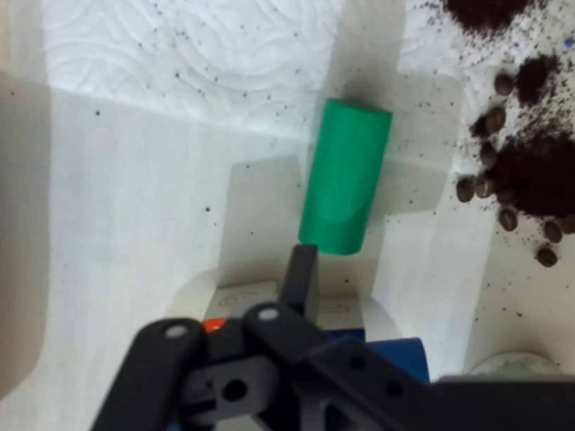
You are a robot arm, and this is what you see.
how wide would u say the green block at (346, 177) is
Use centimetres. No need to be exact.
3 centimetres
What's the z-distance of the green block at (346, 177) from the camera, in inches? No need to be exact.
8 inches
